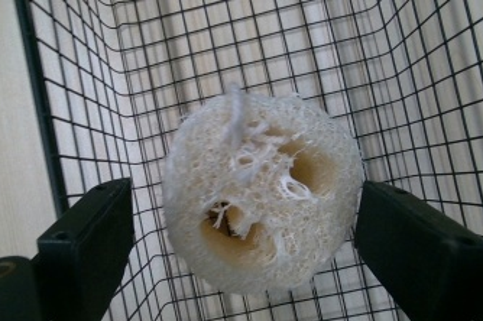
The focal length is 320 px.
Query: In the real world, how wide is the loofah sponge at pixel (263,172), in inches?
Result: About 2 in, judging by the image.
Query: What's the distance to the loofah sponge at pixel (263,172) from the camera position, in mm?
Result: Roughly 89 mm from the viewpoint.
